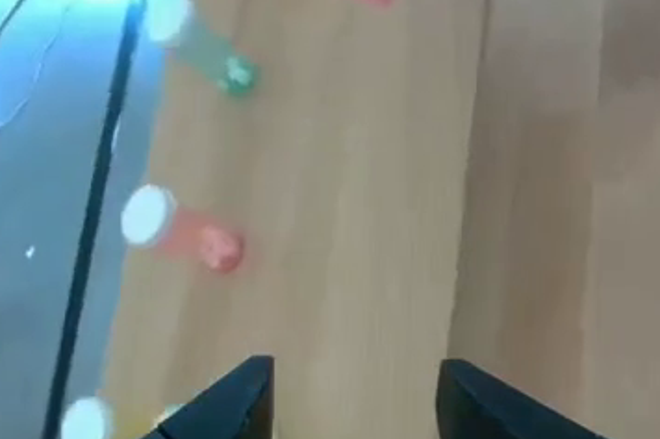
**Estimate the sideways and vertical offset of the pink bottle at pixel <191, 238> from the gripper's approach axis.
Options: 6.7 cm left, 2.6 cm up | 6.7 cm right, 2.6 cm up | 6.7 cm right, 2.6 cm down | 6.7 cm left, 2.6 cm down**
6.7 cm left, 2.6 cm down

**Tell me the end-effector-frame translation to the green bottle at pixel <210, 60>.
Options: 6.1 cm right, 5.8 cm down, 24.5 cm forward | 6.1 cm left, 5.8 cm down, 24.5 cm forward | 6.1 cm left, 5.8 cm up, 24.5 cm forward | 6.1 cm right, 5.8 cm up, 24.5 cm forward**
6.1 cm left, 5.8 cm up, 24.5 cm forward

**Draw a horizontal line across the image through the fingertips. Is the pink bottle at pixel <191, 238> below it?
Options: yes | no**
no

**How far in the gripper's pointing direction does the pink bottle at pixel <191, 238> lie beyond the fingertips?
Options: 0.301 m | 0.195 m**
0.195 m

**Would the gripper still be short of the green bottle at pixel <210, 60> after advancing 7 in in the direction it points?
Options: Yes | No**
Yes

